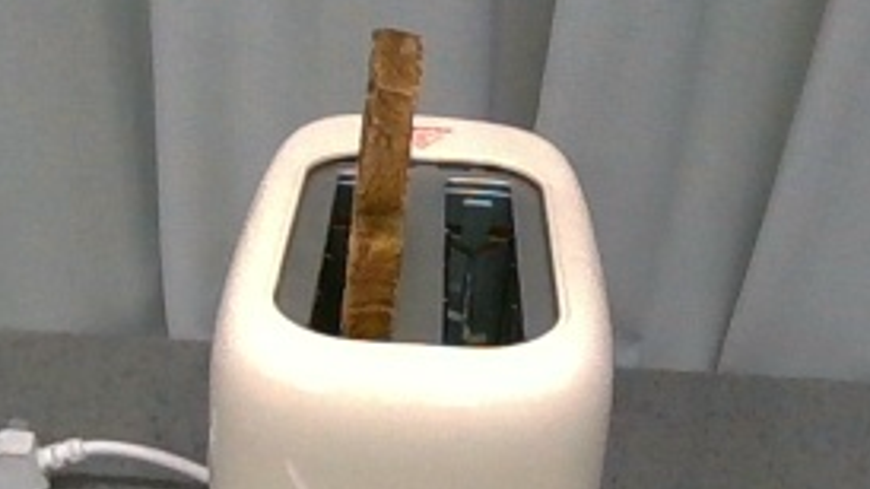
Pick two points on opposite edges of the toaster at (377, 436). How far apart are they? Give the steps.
Real size ≈ 12.2 cm
Edge pixels: (212, 432), (605, 443)
Size in the image = √((605 − 212)² + (443 − 432)²) = 393 px
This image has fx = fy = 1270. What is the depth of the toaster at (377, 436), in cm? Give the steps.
Depth = focal length × real size ÷ size in the image = 1270 × 12.2 ÷ 393 = 39.4 cm
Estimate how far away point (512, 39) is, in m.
0.619
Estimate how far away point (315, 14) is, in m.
0.601
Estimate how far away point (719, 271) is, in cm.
67.7
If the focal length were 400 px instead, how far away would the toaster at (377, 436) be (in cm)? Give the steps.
Depth = focal length × real size ÷ size in the image = 400 × 12.2 ÷ 393 = 12.4 cm
